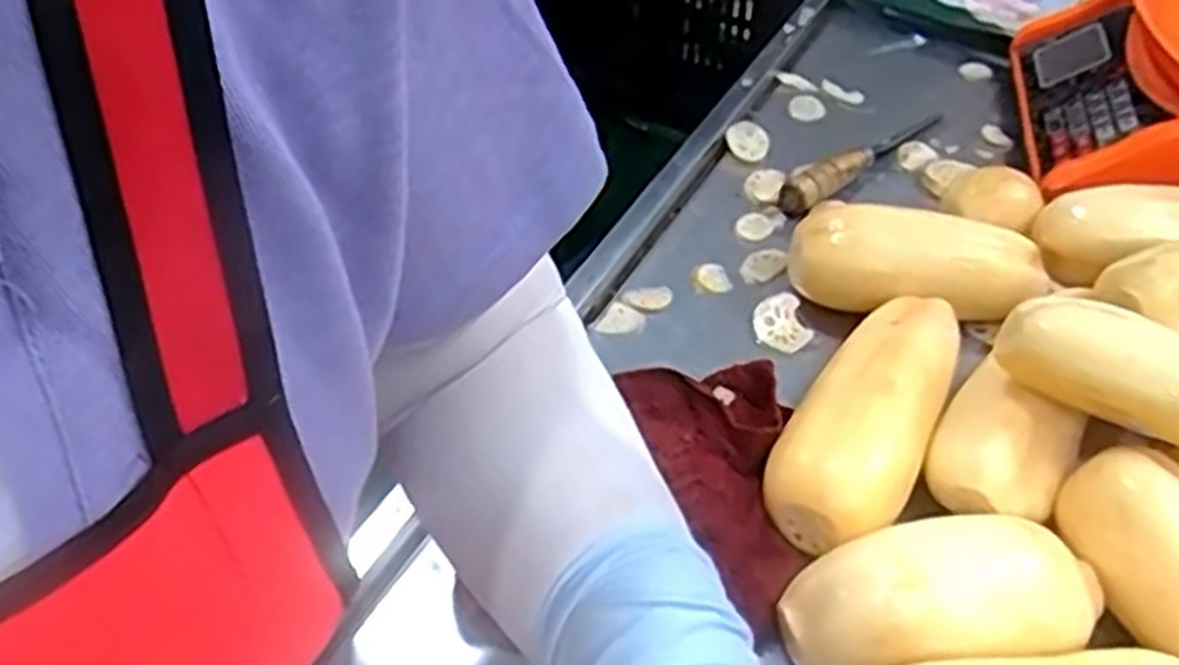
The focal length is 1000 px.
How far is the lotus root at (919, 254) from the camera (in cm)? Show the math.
Edge pixels: (787, 259), (1050, 279)
Physical size ≈ 17.8 cm
Size in pixels = √((1050 − 787)² + (279 − 259)²) = 264 px
Distance = focal length × physical size ÷ size in pixels = 1000 × 17.8 ÷ 264 = 67.4 cm
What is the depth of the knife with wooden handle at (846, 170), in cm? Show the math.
Edge pixels: (784, 214), (939, 115)
Physical size ≈ 14.7 cm
Size in pixels = √((939 − 784)² + (214 − 115)²) = 184 px
Distance = focal length × physical size ÷ size in pixels = 1000 × 14.7 ÷ 184 = 79.9 cm
